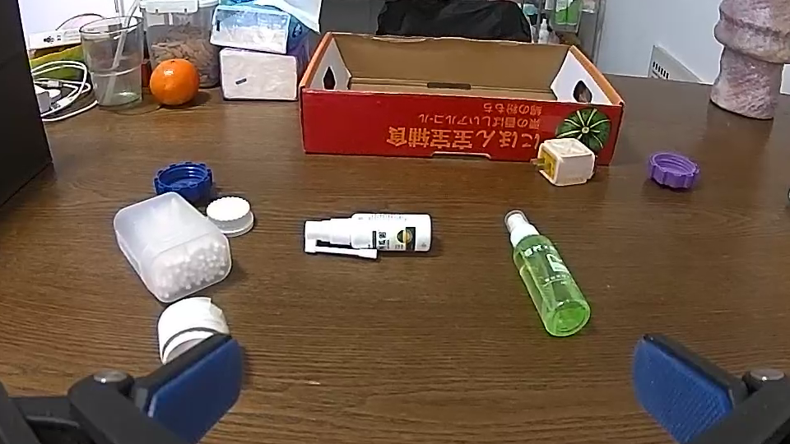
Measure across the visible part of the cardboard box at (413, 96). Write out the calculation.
Real size ≈ 31.7 cm
Endpoints: (300, 92), (623, 105)
Size in the image = √((623 − 300)² + (105 − 92)²) = 323 px
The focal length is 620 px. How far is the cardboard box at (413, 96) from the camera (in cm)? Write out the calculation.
Distance from the camera = focal length × real size ÷ size in the image = 620 × 31.7 ÷ 323 = 60.8 cm
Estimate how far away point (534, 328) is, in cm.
40.2
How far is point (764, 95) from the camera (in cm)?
79.4
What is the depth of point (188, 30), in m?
0.719
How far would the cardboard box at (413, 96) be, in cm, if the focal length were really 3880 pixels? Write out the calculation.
Distance from the camera = focal length × real size ÷ size in the image = 3880 × 31.7 ÷ 323 = 380.8 cm
